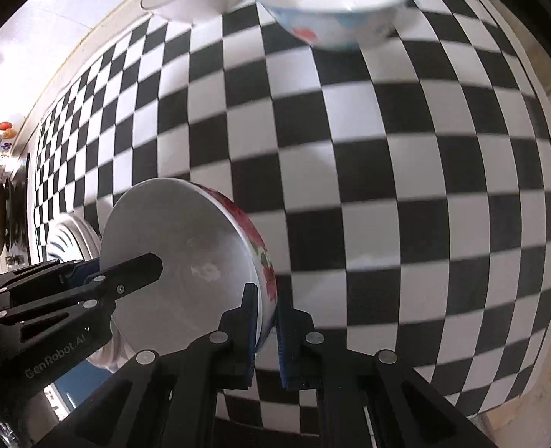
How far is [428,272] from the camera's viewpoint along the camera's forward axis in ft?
0.48

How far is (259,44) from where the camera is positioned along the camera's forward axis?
17.5 centimetres

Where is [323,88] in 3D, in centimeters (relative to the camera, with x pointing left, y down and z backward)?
(-3.8, -10.7, -16.3)

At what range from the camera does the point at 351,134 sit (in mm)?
160

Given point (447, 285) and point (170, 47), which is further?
point (170, 47)

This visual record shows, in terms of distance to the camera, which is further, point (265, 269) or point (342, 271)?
point (342, 271)

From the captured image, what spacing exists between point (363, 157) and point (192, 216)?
0.13 meters

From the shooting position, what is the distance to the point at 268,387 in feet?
0.62

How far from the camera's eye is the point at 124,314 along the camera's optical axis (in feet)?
0.45

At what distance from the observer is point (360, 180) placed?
0.16 metres

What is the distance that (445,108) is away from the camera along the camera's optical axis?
0.14 m

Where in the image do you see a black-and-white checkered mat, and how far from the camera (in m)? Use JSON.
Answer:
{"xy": [400, 162], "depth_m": 0.151}

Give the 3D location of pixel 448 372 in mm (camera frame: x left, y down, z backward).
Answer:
(-159, 132, -140)

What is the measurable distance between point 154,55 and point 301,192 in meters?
0.26

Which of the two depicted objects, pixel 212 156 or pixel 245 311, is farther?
pixel 212 156

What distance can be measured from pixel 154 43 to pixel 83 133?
0.18 meters

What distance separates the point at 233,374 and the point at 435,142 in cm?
19.0

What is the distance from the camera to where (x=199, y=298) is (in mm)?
162

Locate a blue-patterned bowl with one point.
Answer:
(333, 3)
